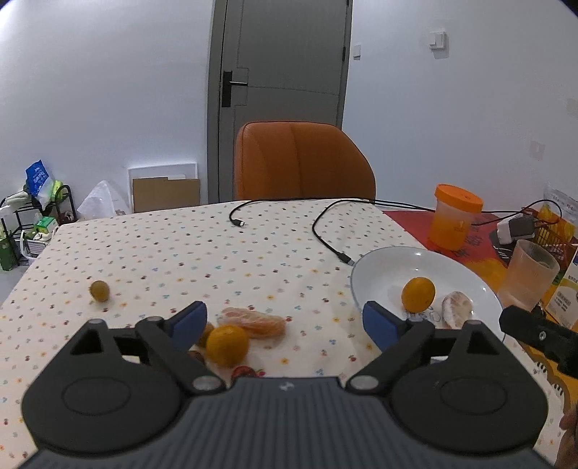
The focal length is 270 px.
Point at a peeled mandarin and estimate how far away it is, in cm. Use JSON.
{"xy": [255, 322], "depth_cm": 24.8}
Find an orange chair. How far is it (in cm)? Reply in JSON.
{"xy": [302, 161], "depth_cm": 73.8}
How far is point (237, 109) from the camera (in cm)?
147.9
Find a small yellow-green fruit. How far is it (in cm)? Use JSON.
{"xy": [99, 289], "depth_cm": 26.0}
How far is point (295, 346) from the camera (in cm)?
24.9
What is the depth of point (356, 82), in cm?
143.2
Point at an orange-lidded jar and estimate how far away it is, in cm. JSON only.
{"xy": [455, 222], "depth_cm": 42.0}
